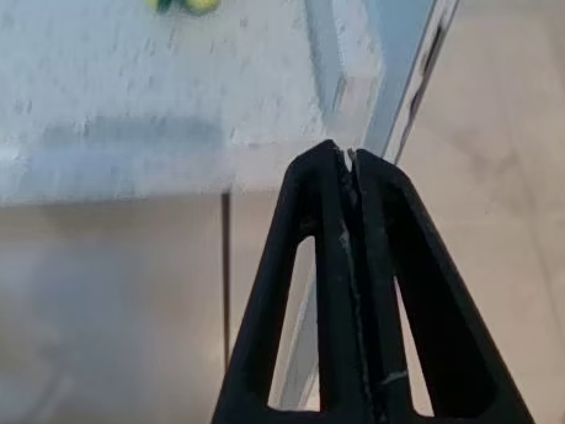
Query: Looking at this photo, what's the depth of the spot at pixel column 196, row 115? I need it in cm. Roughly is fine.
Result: approx. 32 centimetres
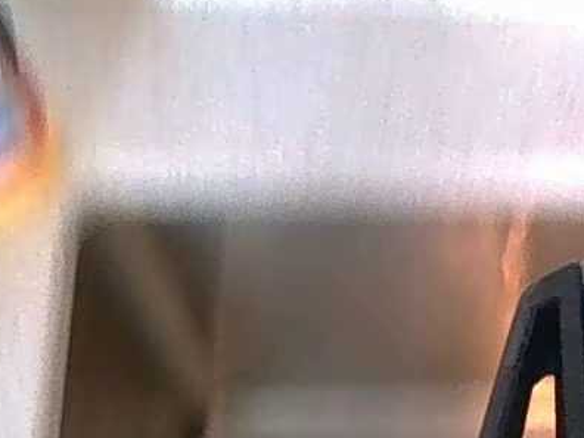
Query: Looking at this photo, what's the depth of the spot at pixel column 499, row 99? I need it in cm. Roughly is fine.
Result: approx. 40 centimetres
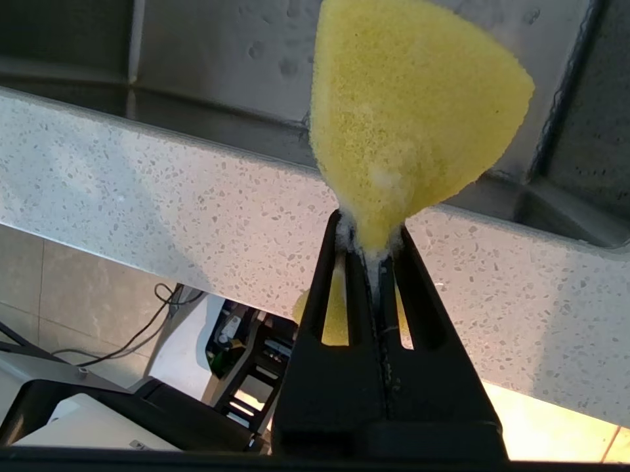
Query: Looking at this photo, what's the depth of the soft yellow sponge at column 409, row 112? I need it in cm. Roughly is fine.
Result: approx. 9 centimetres
